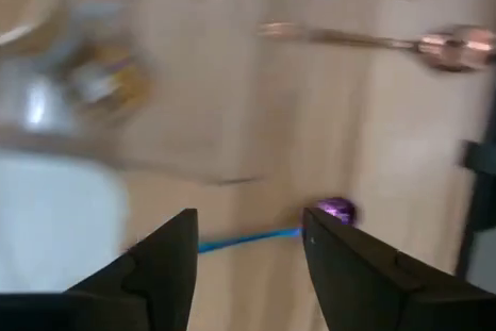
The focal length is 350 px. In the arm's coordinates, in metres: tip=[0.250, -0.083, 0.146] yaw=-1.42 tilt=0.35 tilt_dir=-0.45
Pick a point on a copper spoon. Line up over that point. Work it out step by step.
Copper spoon: pixel (462, 48)
Spot straight below the gripper: (196, 174)
Gap right in the picture ≈ 0.235 m
Gap up in the picture ≈ 0.107 m
Picture right, in the arm's axes = (cos(yaw), sin(yaw)) = (cos(-1.42), sin(-1.42)) = (0.150, -0.989)
Picture up, in the arm's axes = (-sin(yaw), cos(yaw)) = (0.989, 0.150)
Move = gap right × picture right + gap up × picture up = 0.235 × (0.150, -0.989) + 0.107 × (0.989, 0.150) = (0.141, -0.216) m
New position = tip + move = (0.250, -0.083) + (0.141, -0.216) = (0.391, -0.299) m
Distance to move = √(0.141² + (-0.216)²) = 0.258 m
Lined up before moving (within 0.02 m)? 0.258 ≥ 0.02, so no
